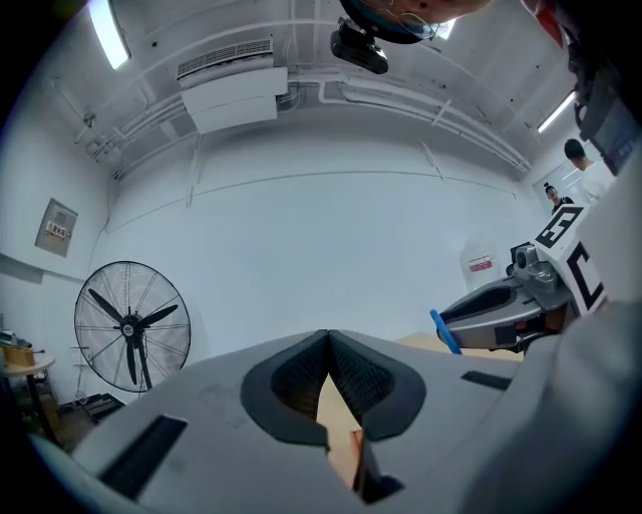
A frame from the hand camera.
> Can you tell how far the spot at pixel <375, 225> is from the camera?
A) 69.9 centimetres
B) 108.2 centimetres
B
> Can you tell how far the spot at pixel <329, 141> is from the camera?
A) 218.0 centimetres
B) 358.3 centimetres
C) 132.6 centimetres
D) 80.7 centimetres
C
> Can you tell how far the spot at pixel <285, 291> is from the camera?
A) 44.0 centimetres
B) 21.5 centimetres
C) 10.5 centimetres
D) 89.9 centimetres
D
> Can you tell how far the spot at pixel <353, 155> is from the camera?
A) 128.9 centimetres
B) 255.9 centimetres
A
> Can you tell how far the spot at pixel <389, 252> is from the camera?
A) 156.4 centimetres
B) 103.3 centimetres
B
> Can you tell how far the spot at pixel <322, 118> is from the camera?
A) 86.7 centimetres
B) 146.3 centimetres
B
